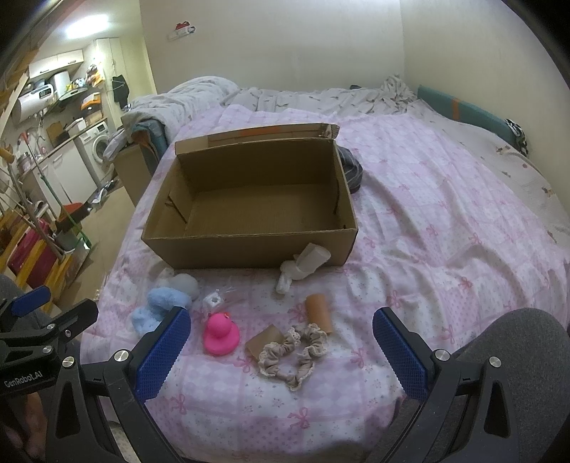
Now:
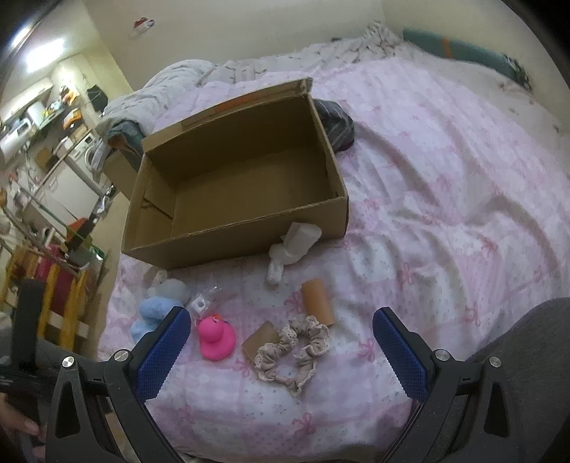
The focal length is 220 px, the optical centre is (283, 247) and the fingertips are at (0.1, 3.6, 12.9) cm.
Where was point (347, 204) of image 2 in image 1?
[355, 236]
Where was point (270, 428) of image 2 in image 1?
[266, 421]
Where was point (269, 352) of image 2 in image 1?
[274, 349]
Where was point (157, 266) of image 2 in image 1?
[166, 262]
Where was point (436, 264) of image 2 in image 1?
[419, 294]
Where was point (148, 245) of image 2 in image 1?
[171, 238]
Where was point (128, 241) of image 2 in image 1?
[148, 230]
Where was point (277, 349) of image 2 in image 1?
[282, 348]
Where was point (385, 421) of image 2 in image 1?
[372, 421]
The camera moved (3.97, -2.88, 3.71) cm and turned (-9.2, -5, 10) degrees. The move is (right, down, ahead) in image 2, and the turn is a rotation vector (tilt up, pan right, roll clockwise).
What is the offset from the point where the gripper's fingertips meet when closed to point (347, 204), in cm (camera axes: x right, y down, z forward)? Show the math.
Same point in image 1: (355, 236)
Lens distortion: small
With the camera's turn undone = (355, 236) rotated by (9.2, 5, -10) degrees = (373, 184)
Disparity in x = 373 - 347 = 26 px
Pixels from centre = 373 - 283 = 90 px
Depth = (focal length · move right - pixels from centre · move ahead) / disparity = (220 · 3.97 - 90 · 3.71) / 26 = (873.4 - 333.9) / 26 = 539.5 / 26 = 20.8 cm
Right of the camera ≈ 6.3 cm
Down from the camera ≈ -4.1 cm
Offset = (right, down, depth) - fingertips = (6.3, -4.1, 20.8) - (0.1, 3.6, 12.9) = (6.2, -7.7, 7.9) cm
Between the fingers? no
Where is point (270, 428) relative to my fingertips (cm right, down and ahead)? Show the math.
Same point in image 1: (266, 421)
Lens distortion: too large to triangulate
Estimated depth ≈ 15.6 cm
Right of the camera ≈ -1.2 cm
Down from the camera ≈ 17.4 cm
Offset = (right, down, depth) - fingertips = (-1.2, 17.4, 15.6) - (0.1, 3.6, 12.9) = (-1.3, 13.8, 2.7) cm
Between the fingers? no
